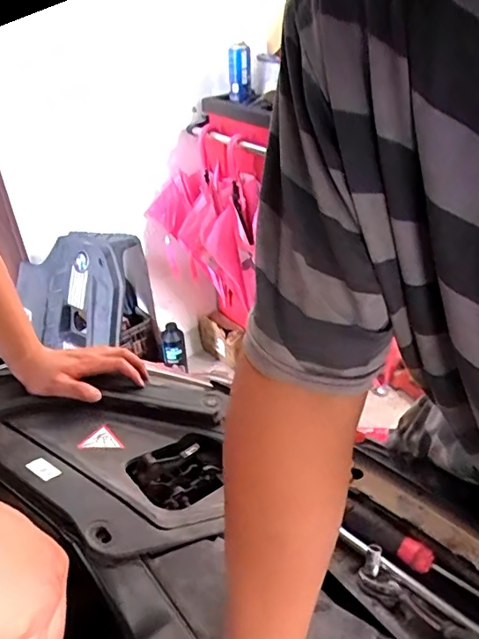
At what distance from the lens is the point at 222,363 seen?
87.78 inches

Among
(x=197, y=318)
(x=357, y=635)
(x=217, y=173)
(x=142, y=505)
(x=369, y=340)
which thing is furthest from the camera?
(x=197, y=318)

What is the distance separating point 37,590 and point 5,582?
0.018 meters

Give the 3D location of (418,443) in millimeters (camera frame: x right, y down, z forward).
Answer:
(233, 161, 658)

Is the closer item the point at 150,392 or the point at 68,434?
the point at 68,434

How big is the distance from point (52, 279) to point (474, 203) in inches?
72.82

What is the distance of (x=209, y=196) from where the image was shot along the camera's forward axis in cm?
161.2

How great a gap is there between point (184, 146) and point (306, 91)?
1629 millimetres

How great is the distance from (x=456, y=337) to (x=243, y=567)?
0.633 feet

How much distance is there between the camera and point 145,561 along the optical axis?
480 mm

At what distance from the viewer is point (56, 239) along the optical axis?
6.290 ft

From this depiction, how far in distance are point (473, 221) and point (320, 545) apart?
0.221 m

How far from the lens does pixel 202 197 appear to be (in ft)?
5.354

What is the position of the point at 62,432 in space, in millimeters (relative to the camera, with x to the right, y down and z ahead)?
(-227, 145, 647)

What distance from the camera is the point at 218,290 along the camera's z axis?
2.046 metres

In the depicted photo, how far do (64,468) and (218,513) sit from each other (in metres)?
0.183

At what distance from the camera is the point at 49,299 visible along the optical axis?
76.56 inches

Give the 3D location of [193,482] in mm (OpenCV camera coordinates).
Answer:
(-58, 206, 639)

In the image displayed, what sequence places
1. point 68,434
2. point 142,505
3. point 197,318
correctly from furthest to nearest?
point 197,318 → point 68,434 → point 142,505

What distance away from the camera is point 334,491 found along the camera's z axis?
1.083ft

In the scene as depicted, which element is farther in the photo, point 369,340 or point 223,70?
point 223,70

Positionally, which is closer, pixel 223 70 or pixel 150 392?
pixel 150 392

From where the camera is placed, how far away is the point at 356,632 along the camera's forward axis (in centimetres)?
43.5
